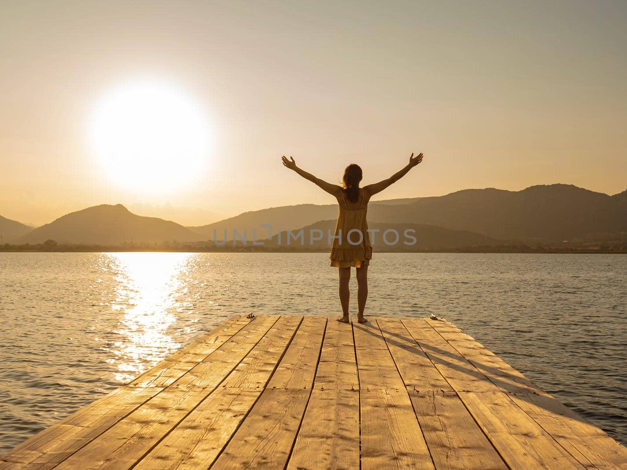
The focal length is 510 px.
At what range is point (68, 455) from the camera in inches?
123

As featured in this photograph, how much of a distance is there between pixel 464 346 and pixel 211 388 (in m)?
3.95

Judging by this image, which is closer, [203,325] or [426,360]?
[426,360]

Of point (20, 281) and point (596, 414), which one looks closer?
point (596, 414)

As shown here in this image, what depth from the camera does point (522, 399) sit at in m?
4.51

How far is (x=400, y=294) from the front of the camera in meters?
34.5

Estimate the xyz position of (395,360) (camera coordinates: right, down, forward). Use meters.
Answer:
(0.97, 1.50, 6.03)

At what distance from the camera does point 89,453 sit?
315cm

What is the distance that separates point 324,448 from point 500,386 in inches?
95.4

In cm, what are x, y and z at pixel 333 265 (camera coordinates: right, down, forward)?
(36, 54, 902)

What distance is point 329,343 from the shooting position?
278 inches

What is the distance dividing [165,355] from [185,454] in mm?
10910

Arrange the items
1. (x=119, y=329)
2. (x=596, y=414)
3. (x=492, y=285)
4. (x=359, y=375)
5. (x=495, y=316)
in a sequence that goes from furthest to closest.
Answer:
(x=492, y=285), (x=495, y=316), (x=119, y=329), (x=596, y=414), (x=359, y=375)

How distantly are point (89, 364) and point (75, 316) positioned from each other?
11.6 meters

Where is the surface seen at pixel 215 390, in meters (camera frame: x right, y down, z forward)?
(-0.90, 1.43, 4.66)

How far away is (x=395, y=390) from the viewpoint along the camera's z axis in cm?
470

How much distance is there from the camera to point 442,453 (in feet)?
10.5

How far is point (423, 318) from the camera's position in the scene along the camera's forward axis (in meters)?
10.1

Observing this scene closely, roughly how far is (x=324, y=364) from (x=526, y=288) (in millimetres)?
40562

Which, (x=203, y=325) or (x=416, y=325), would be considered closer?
(x=416, y=325)

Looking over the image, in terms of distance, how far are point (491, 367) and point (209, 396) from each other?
3235 millimetres

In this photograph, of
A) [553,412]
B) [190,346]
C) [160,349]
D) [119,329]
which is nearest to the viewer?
[553,412]

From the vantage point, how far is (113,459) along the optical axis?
306 cm
